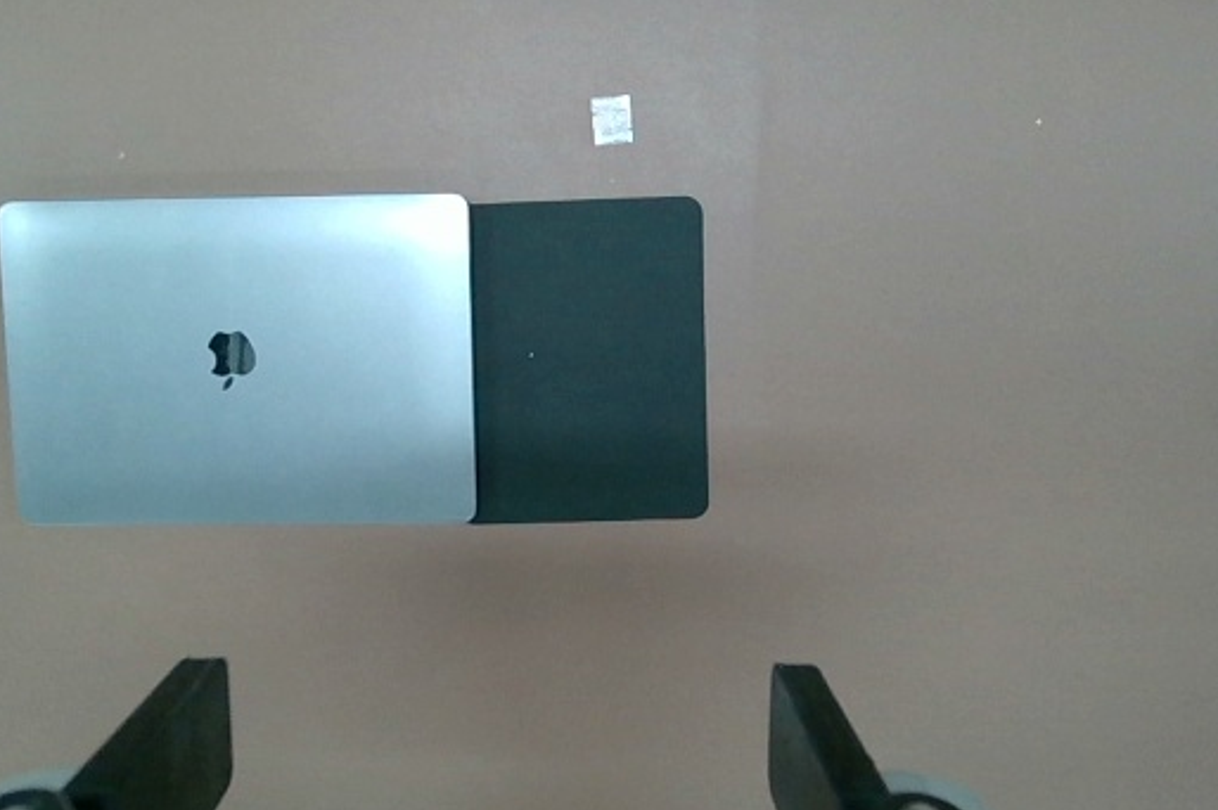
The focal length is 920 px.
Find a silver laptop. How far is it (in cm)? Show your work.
Location: (233, 361)
Edge pixels: (7, 365), (469, 358)
Apparent size = sqrt((469 - 7)^2 + (365 - 358)^2) = 462 px
Real size ≈ 30.0 cm
Depth = focal length * real size / apparent size = 920 * 30.0 / 462 = 59.7 cm
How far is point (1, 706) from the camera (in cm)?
62.3
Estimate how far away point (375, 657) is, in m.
0.611
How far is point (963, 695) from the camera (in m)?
0.601
